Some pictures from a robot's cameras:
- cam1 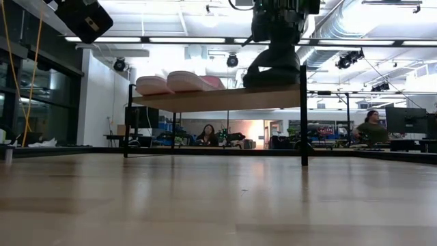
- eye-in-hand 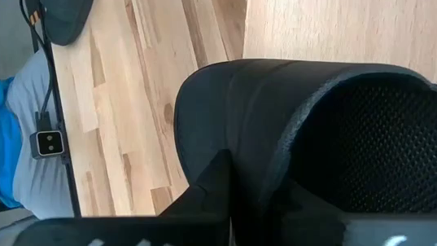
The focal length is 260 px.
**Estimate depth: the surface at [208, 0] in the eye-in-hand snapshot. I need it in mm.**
333

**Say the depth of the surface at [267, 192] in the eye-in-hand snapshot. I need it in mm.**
71

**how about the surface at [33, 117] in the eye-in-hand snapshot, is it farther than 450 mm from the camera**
Yes

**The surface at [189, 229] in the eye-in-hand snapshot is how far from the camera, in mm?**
36

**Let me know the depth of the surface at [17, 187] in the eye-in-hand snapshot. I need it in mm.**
754

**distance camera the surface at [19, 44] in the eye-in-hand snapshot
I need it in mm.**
1922

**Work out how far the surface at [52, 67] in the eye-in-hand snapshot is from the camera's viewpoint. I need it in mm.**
497

